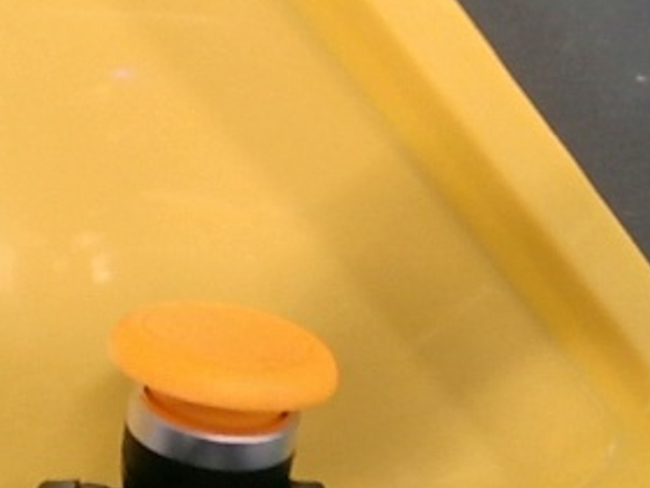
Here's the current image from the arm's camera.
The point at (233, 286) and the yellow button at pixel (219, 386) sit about eighty-two millimetres from each other.
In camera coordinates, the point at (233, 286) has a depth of two hundred twenty millimetres.
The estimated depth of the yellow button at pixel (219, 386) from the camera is one hundred thirty-nine millimetres.
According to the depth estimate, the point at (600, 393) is two hundred forty-five millimetres from the camera.
